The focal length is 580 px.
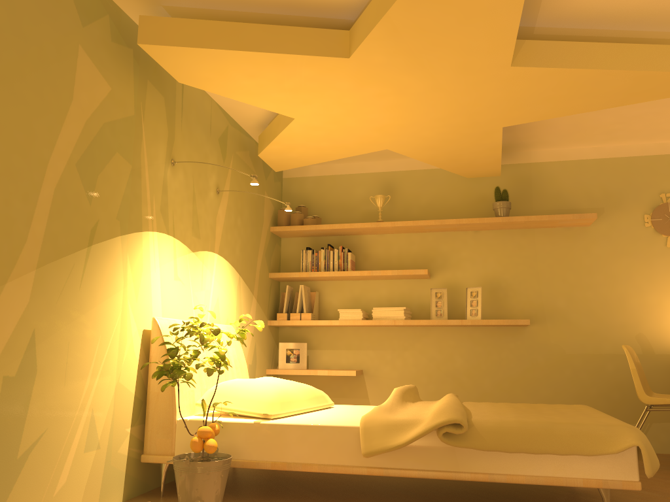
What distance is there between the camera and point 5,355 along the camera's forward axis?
6.93ft

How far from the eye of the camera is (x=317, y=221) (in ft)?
16.6

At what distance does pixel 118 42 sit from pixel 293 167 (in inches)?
75.2

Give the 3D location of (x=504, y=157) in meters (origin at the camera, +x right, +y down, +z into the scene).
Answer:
(1.44, -0.80, 4.92)

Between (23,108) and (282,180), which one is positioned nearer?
(23,108)

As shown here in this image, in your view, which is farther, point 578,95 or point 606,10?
point 578,95

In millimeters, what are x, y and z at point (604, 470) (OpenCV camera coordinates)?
(1120, 913, 2414)

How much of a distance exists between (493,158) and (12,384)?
344 cm

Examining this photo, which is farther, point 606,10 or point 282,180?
point 282,180

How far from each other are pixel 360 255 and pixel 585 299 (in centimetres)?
185

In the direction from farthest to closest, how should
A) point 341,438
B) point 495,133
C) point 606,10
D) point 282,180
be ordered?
point 282,180 → point 495,133 → point 606,10 → point 341,438

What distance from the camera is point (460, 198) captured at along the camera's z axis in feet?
16.2

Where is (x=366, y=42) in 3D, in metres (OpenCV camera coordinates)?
(0.15, -0.98, 2.72)

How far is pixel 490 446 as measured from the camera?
2468 millimetres

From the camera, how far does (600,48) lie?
2.98 meters

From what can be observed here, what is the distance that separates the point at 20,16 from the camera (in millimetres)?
2234

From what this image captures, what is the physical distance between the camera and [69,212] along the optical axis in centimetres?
248

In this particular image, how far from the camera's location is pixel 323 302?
16.6 feet

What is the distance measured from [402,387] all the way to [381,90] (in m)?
1.74

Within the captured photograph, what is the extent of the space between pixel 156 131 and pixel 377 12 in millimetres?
1379

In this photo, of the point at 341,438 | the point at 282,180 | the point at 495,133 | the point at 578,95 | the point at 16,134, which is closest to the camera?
the point at 16,134

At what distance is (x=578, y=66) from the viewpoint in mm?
2960

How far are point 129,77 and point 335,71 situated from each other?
1.05m
